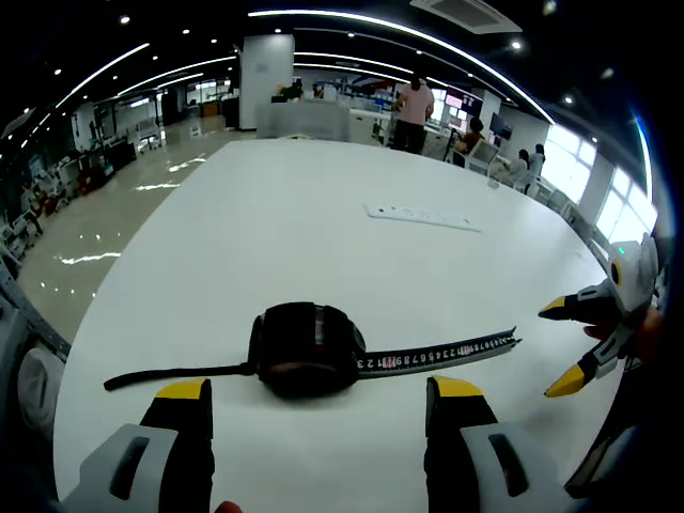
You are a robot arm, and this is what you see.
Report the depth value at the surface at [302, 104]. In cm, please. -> Estimated at 79.2 centimetres.
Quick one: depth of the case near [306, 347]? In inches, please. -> Its depth is about 5.4 inches.
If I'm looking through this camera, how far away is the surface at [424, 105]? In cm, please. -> That's 221.7 centimetres.
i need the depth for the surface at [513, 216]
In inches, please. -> 22.8 inches, roughly.
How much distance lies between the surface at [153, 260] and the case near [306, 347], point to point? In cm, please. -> Straight line: 29.2 centimetres.
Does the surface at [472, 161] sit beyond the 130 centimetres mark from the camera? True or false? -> true
